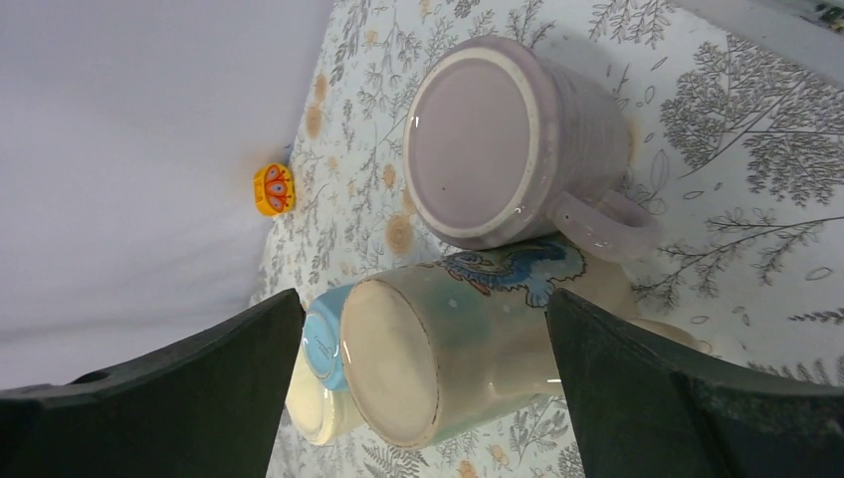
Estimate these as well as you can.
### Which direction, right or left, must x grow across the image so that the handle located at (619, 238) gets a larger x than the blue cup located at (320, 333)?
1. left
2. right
2.

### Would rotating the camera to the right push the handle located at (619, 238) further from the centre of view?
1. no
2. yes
1.

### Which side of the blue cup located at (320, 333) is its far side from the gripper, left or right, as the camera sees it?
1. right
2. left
2.

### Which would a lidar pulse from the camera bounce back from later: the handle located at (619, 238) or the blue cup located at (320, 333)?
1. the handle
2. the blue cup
2.

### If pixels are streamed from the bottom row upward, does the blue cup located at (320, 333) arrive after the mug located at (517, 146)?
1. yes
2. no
2.

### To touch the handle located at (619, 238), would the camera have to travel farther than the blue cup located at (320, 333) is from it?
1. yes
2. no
2.

